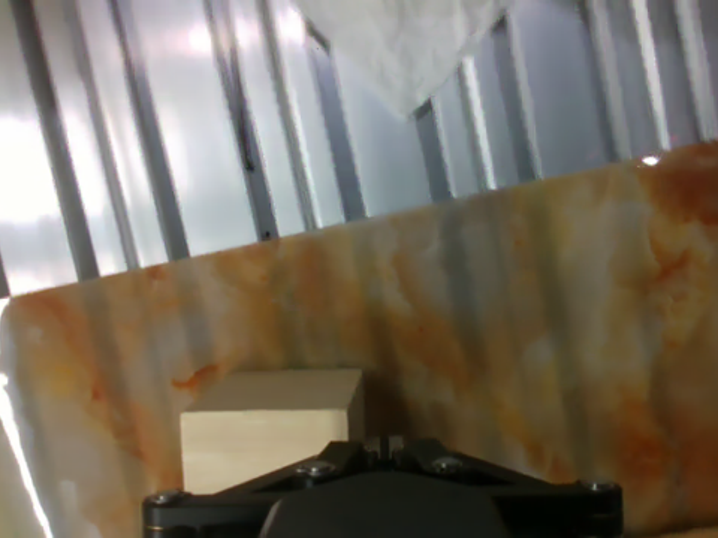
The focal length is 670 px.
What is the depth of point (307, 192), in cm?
30.1
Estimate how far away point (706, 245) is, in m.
0.31
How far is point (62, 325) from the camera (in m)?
0.30
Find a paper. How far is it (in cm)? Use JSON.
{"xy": [406, 39], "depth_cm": 29.6}
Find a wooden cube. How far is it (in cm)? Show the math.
Pixel: (265, 419)
Edge pixels: (181, 448), (361, 383)
Size in pixels = √((361 - 181)² + (448 - 383)²) = 191 px
Physical size ≈ 7.1 cm
Distance = focal length · physical size / size in pixels = 670 · 7.1 / 191 = 24.9 cm
